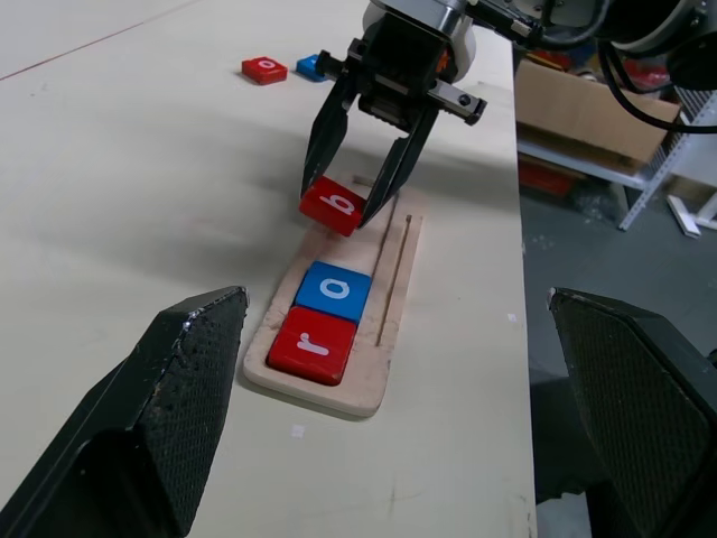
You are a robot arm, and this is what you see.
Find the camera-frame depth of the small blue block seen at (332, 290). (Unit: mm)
220 millimeters

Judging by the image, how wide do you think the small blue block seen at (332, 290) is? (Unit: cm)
3.2 centimeters

